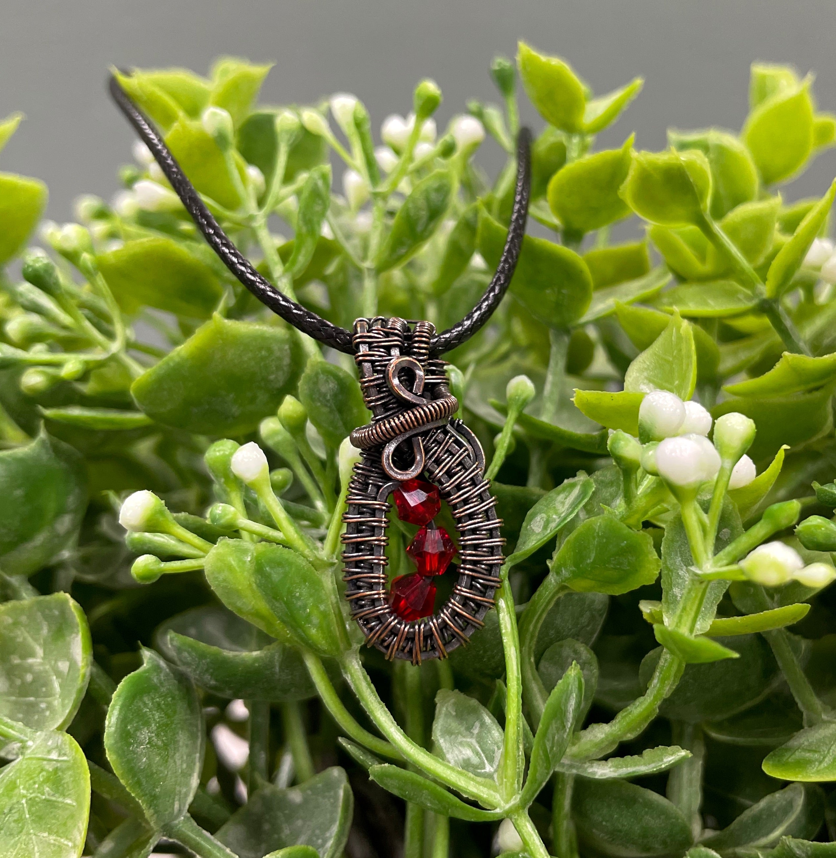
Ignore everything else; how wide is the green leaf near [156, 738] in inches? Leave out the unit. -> 0.4
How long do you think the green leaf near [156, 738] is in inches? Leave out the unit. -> 0.8
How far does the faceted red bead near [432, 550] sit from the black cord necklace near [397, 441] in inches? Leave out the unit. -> 0.6
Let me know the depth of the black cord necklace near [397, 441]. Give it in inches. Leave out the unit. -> 6.2
